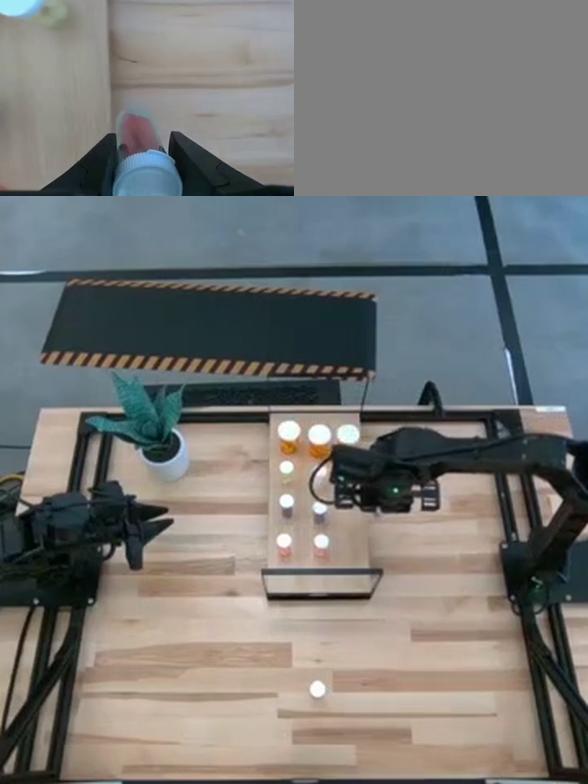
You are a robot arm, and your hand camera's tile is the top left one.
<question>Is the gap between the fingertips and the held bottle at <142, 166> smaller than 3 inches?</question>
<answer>yep</answer>
